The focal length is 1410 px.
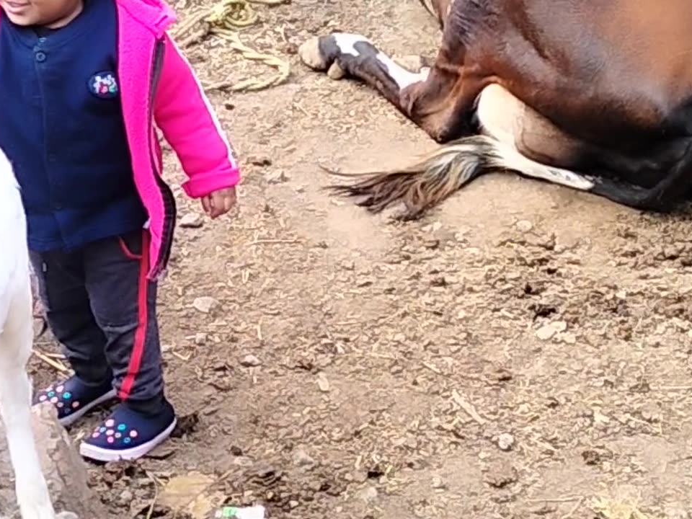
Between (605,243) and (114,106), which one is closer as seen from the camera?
(114,106)

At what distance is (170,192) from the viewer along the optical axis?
249 centimetres

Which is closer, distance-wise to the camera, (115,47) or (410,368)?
(115,47)

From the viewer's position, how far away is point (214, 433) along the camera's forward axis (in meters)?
2.93

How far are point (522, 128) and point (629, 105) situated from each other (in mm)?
340

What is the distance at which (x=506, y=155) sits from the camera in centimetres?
381

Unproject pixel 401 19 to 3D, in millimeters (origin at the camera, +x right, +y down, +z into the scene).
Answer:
(179, -777, 4589)

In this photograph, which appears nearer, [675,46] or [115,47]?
[115,47]

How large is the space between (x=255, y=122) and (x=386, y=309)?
3.03ft

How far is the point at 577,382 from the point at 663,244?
2.04 feet

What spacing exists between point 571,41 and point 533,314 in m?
0.82

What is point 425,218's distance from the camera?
3.67 metres

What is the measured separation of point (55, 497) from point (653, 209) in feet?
6.09

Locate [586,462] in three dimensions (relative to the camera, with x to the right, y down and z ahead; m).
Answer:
(0.49, 0.41, 2.89)

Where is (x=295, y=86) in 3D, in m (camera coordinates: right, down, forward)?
(-0.15, -0.52, 4.22)

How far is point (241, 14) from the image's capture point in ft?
14.9

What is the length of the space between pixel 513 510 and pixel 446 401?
14.2 inches

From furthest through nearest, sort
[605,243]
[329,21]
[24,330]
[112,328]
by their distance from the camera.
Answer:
[329,21]
[605,243]
[112,328]
[24,330]

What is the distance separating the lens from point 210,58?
4.33m

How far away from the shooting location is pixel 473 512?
2.75 meters

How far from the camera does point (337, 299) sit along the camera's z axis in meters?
3.36

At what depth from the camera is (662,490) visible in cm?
283

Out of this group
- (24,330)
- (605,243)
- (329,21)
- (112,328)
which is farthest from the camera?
(329,21)
